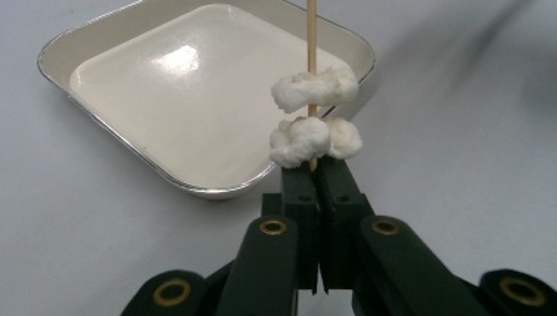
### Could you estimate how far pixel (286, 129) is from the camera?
About 0.096 meters.

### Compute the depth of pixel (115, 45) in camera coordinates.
About 0.204 meters.

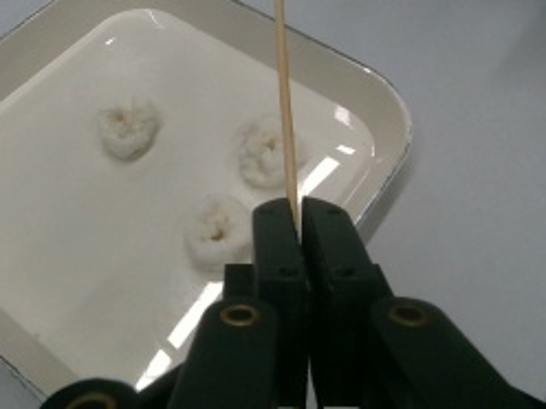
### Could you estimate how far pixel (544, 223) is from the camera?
About 0.175 meters.

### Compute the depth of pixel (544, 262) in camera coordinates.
About 0.167 meters.

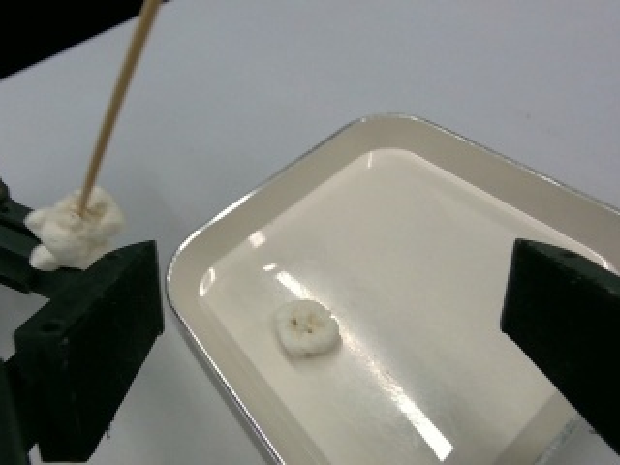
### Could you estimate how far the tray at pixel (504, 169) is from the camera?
About 0.189 meters.

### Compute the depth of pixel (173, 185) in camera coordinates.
About 0.249 meters.

